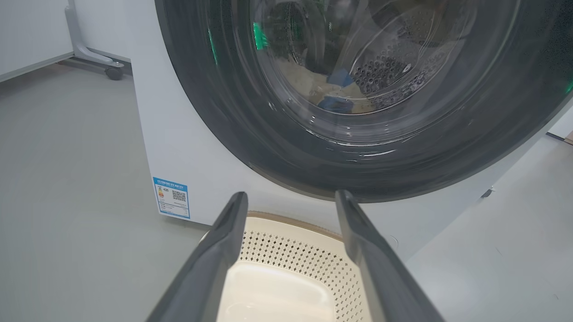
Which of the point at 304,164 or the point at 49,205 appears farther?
the point at 49,205

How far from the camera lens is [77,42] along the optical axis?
0.70 metres

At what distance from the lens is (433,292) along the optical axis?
0.51 metres

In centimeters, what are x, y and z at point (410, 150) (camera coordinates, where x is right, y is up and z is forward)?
(15.7, 1.3, 28.5)

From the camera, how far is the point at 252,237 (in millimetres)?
389

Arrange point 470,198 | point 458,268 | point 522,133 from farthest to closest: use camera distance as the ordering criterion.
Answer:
point 458,268
point 470,198
point 522,133

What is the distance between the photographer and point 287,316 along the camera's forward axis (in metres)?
0.38

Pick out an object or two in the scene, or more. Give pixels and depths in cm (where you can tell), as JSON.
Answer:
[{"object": "washing machine door", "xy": [278, 149], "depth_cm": 28.4}, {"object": "clothes", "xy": [331, 88]}]

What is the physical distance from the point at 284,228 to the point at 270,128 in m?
0.19

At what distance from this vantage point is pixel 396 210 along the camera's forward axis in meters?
0.35

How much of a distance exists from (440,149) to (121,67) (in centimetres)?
94.2

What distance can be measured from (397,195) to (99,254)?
19.02 inches

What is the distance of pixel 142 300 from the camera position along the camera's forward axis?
1.130 feet

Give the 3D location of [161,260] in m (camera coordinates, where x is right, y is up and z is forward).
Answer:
(-0.216, -0.172, 0.393)

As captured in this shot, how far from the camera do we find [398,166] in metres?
0.29

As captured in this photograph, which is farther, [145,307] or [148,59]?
[145,307]

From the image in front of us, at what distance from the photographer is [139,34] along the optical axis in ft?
0.72

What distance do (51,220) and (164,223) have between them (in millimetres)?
191
